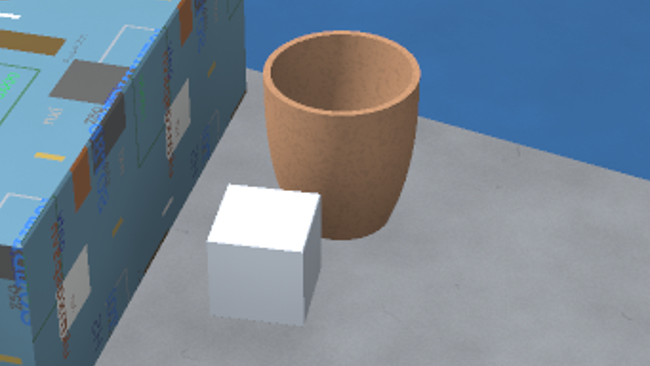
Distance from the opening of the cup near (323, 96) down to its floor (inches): 1.8 inches
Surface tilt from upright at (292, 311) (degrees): 0°
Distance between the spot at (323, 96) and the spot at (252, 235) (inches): 2.8 inches
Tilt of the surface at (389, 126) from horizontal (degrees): 89°
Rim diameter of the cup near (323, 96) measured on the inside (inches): 1.7 inches
